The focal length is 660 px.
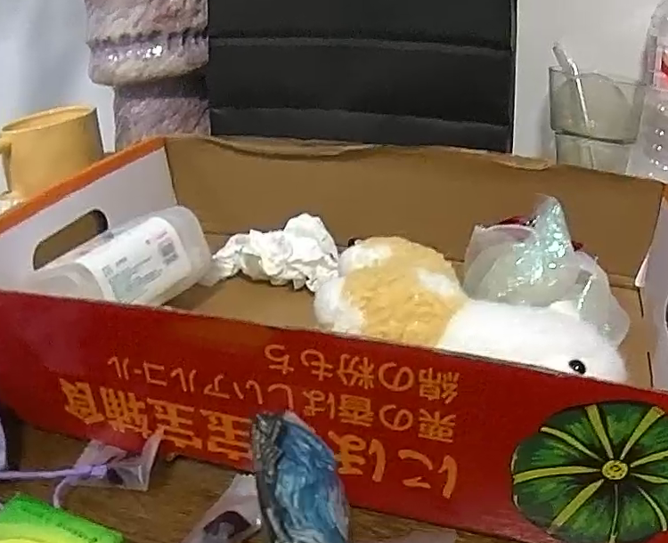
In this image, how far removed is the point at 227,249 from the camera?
1.270ft

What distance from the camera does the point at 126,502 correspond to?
222 millimetres

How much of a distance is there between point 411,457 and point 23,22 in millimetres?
786

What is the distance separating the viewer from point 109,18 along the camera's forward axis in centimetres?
56.3

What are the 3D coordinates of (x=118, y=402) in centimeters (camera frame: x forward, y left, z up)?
(23.3, 8.0, -4.7)

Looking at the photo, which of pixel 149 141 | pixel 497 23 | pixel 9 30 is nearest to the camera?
pixel 149 141

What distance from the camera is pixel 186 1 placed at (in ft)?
1.88

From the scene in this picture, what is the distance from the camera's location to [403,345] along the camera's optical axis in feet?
0.60

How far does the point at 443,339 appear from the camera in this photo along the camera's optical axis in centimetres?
23.0

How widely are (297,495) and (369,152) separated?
1.030 ft

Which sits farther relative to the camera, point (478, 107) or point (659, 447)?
point (478, 107)

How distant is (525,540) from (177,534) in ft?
0.39

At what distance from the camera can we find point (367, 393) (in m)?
0.19

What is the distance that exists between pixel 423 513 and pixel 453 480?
0.02 m

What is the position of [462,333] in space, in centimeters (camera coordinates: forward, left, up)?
(23.0, -4.5, -2.1)

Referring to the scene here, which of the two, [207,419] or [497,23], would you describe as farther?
[497,23]

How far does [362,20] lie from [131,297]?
32.2 cm

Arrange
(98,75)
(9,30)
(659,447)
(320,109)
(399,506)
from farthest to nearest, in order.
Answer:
(9,30)
(98,75)
(320,109)
(399,506)
(659,447)

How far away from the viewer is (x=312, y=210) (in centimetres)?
43.0

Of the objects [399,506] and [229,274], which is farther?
[229,274]

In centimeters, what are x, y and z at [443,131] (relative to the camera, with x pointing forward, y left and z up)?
(52.3, -8.7, 11.5)

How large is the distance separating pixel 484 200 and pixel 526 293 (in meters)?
0.13

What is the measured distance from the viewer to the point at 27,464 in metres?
0.24
